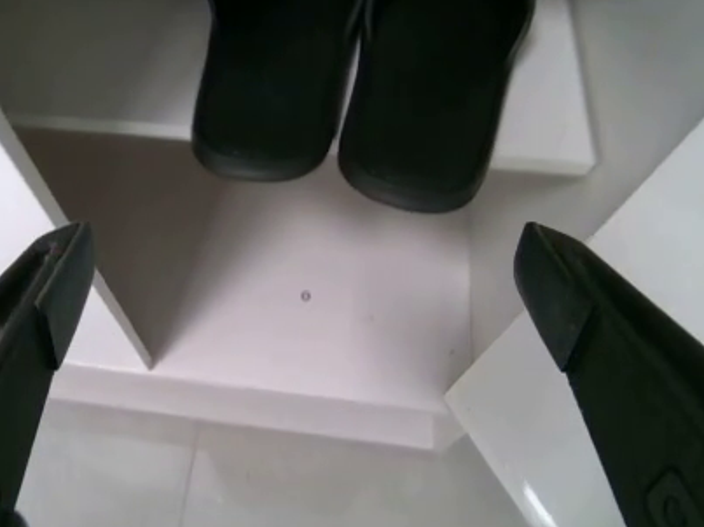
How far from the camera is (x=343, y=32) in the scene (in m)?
0.311

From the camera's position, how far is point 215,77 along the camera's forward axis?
0.293 m

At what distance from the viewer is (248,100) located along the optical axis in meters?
0.289

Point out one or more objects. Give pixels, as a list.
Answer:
- black slippers [364, 70]
- bottom shelf [308, 349]

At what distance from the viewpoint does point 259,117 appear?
285mm

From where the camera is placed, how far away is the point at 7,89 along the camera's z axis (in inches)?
11.67
